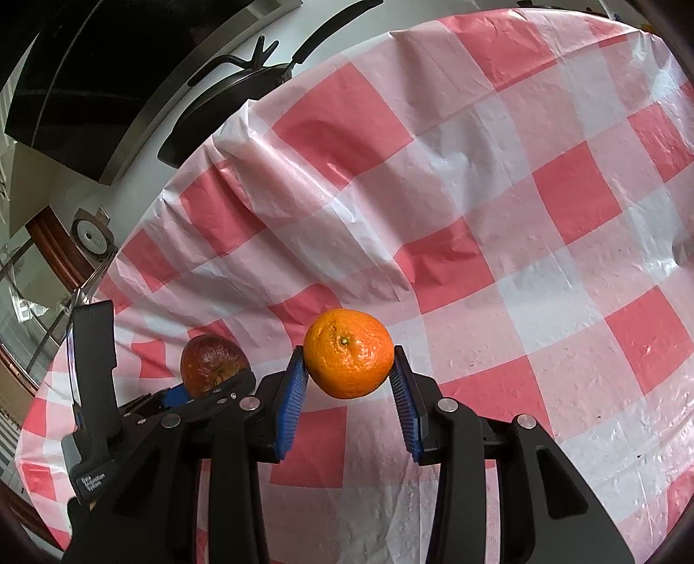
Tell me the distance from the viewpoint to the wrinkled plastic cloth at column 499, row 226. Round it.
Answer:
15 cm
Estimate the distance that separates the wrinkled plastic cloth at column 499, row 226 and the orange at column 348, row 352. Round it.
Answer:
13 cm
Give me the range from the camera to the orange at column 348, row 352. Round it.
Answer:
10 cm
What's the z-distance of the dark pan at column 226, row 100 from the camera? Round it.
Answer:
30 cm
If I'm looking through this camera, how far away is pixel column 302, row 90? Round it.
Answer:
11 cm
